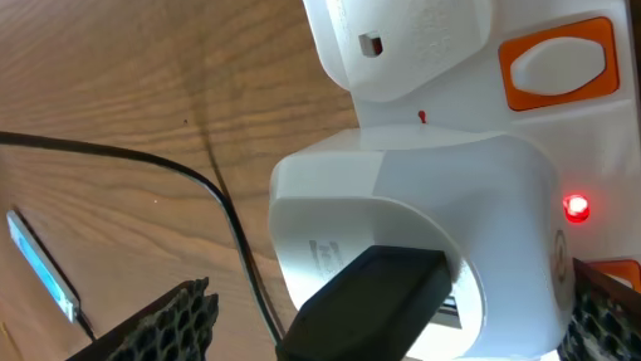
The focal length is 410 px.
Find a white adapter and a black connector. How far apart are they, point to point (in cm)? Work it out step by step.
White adapter: pixel (488, 171), depth ≈ 7.2 cm
Black connector: pixel (360, 323), depth ≈ 5.7 cm
Difference in the image plane ≈ 3.0 cm
Depth difference = 7.2 − 5.7 = 1.5 cm
Straight-line distance = √(difference in the image plane² + depth difference²) = √(3.0² + 1.5²) = 3.4 cm
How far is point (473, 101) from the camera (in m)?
0.094
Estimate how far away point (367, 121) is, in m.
0.114
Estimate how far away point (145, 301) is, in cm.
34.1
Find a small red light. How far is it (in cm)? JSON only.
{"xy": [575, 203], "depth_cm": 9.1}
